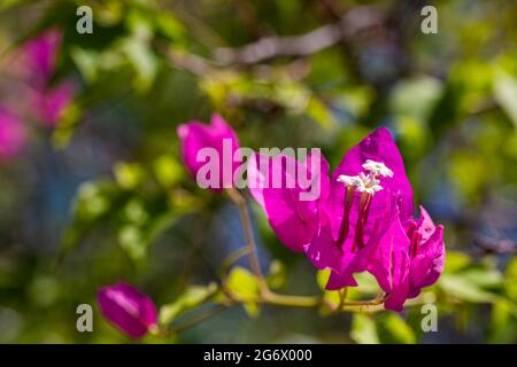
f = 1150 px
1. How far is the branch at (302, 40) located from the thin twig at (248, 236)?
25.6 centimetres.
2. Is the purple petal at (390, 185) small enough across to fit a 4 centimetres opening? Yes or no?
Yes.
3. How wide should I open the fingers to get around the small pink blossom at (203, 149)?
2.2 centimetres.
4. So how far away from us is the branch at (302, 40) in this picture?
64.9 centimetres.
5. Measure longest side of the flower cluster at (318, 221).
11.2 centimetres.
6. Width of the branch at (302, 40) please.
1.2 centimetres.
7. Need to know how long the thin twig at (248, 236) is before moving on.
4.0 centimetres.
8. The length of the purple petal at (390, 185) is what?
3.7 centimetres.
